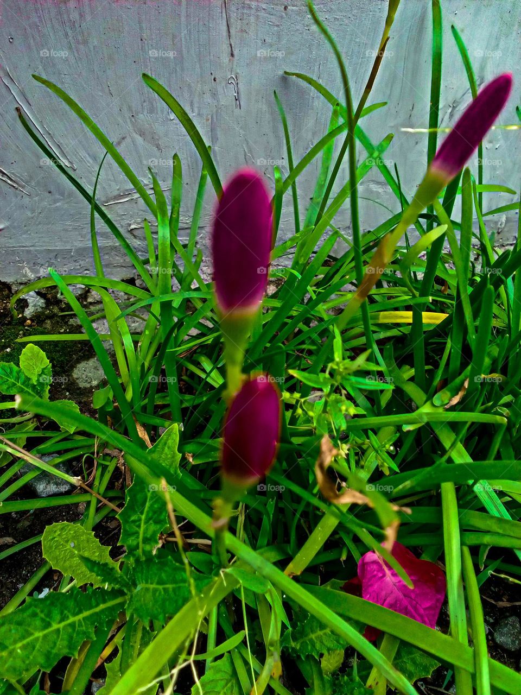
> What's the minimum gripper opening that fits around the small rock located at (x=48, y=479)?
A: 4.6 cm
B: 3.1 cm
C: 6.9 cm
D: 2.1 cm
D: 2.1 cm
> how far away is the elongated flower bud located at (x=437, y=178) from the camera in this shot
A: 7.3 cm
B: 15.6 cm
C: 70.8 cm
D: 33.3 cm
B: 15.6 cm
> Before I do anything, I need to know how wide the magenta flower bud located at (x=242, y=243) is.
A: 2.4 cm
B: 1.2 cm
B: 1.2 cm
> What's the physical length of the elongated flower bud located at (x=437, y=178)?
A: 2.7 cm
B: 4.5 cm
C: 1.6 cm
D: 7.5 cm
D: 7.5 cm
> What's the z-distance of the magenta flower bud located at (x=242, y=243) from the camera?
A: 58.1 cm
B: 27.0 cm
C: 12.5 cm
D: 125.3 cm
C: 12.5 cm
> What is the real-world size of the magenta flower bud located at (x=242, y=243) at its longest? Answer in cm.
3.0 cm
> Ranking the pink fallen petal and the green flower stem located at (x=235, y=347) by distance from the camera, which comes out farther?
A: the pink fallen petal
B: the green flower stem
A: the pink fallen petal
